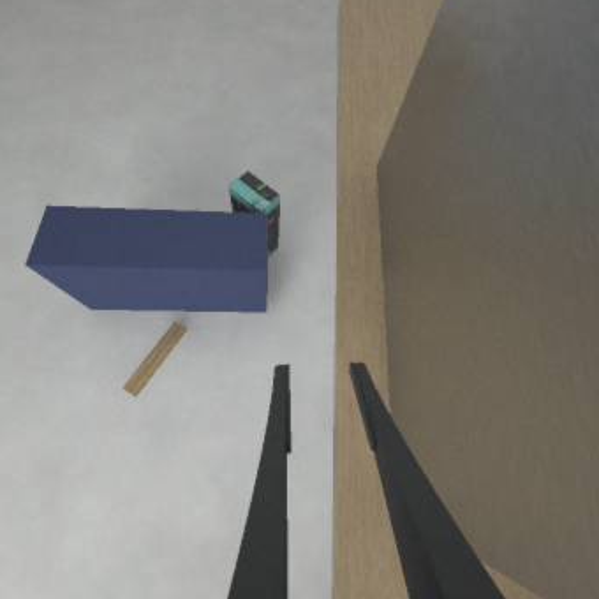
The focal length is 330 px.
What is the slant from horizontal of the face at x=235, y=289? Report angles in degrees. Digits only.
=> 90
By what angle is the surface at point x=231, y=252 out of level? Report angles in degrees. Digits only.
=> 0
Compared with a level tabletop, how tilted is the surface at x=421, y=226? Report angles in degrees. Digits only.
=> 90
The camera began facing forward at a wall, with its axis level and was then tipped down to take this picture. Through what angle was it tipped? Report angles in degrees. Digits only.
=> 68
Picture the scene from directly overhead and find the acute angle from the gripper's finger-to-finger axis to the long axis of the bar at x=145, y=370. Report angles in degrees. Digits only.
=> 58
